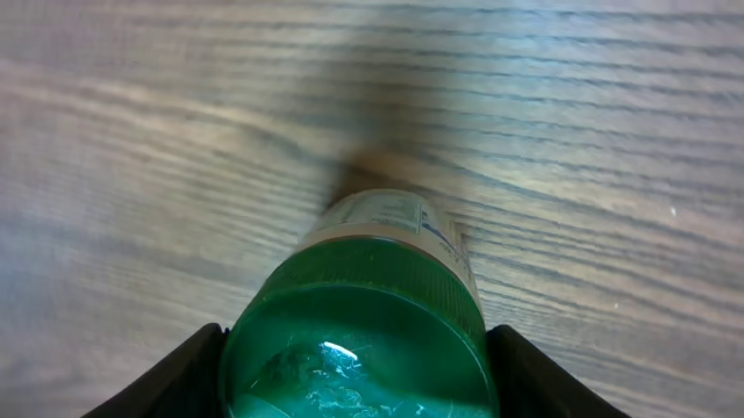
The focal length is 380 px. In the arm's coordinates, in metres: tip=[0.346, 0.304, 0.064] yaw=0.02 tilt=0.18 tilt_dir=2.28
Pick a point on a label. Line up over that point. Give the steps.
Label: pixel (384, 215)
Where the gripper would land: (367, 345)
Gap right in the image ≈ 0.001 m
Gap up in the image ≈ 0.025 m
Image right, in the arm's axes = (cos(yaw), sin(yaw)) = (cos(0.02), sin(0.02)) = (1.000, 0.020)
Image up, in the arm's axes = (-sin(yaw), cos(yaw)) = (-0.020, 1.000)
Move = gap right * image right + gap up * image up = 0.001 * (1.000, 0.020) + 0.025 * (-0.020, 1.000) = (0.001, 0.025) m
Goal = tip + move = (0.346, 0.304) + (0.001, 0.025) = (0.347, 0.329) m
Length of the move = sqrt(0.001^2 + 0.025^2) = 0.025 m
Lined up to begin with (within 0.02 m)? 0.025 >= 0.02, so no
